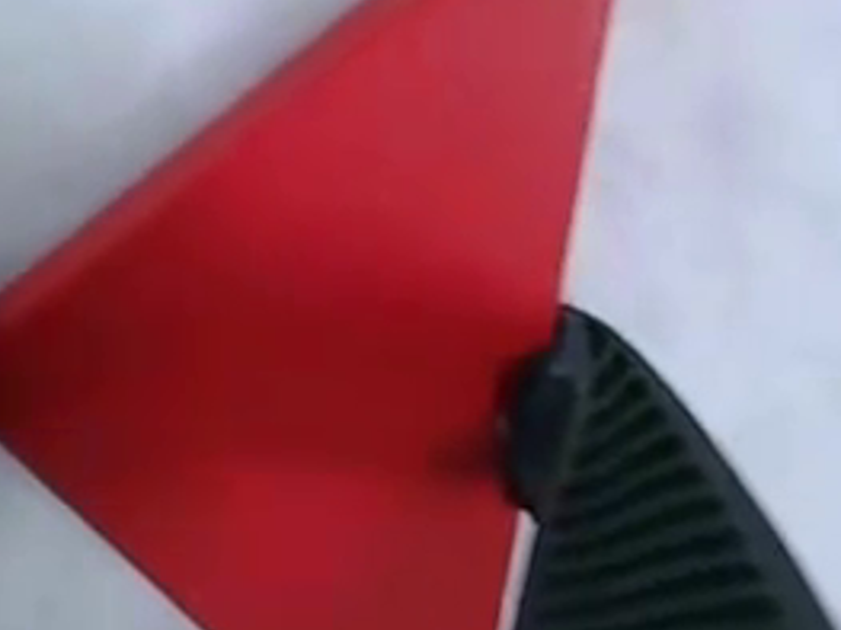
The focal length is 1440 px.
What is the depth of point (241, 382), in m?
0.118
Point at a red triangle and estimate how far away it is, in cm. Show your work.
Pixel: (254, 362)
Edges: (67, 242), (552, 328)
Apparent size = sqrt((552 - 67)^2 + (328 - 242)^2) = 493 px
Real size ≈ 4.0 cm
Depth = focal length * real size / apparent size = 1440 * 4.0 / 493 = 11.7 cm
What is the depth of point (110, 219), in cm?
11.6
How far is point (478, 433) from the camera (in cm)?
12.0
